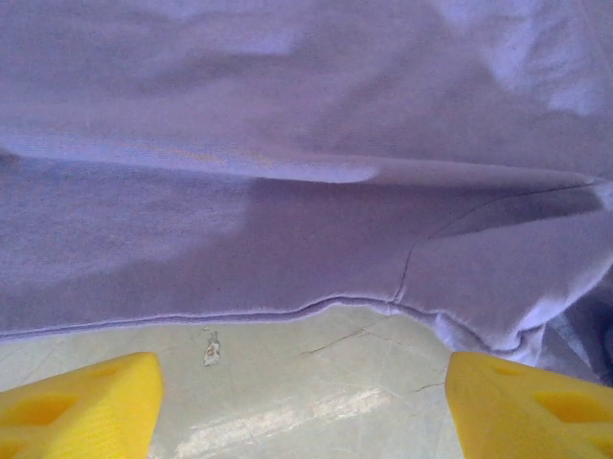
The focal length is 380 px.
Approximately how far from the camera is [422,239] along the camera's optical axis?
147 mm

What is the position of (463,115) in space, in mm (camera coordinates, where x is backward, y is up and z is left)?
(-166, 51, -72)

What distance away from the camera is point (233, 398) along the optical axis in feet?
0.419

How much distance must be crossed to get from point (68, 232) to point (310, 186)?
3.19 inches

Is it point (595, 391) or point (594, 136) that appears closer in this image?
point (595, 391)

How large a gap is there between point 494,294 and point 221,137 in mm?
104

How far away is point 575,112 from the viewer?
0.190 m

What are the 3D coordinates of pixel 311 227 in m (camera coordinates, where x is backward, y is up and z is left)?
(-0.139, 0.001, -0.004)

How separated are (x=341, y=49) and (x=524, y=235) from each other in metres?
0.098

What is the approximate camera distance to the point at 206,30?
0.433ft

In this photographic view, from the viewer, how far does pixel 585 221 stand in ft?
0.432

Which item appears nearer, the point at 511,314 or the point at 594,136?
the point at 511,314

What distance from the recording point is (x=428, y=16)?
0.163 m

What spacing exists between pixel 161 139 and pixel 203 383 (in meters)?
0.083

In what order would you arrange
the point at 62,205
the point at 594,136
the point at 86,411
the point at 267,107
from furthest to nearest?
1. the point at 594,136
2. the point at 267,107
3. the point at 62,205
4. the point at 86,411

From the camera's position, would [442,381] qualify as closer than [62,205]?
No

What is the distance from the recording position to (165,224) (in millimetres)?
123

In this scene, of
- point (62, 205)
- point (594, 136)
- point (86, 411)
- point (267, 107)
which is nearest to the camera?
point (86, 411)

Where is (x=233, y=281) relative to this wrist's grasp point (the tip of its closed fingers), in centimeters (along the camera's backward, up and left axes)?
(-3.6, 1.8, 2.4)

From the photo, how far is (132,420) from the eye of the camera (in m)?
0.079

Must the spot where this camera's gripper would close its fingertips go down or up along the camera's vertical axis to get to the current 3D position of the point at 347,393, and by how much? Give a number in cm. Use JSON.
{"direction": "down", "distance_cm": 2.6}

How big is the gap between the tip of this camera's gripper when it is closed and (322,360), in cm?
4.8

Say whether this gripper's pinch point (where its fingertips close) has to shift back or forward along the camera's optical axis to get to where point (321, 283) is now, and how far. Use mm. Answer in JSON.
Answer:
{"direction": "forward", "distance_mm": 46}

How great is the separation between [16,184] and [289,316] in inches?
3.75

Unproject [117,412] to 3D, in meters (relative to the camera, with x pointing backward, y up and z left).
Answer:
(-0.073, -0.036, 0.036)

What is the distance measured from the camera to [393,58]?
0.511 ft

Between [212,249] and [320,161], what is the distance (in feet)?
0.161
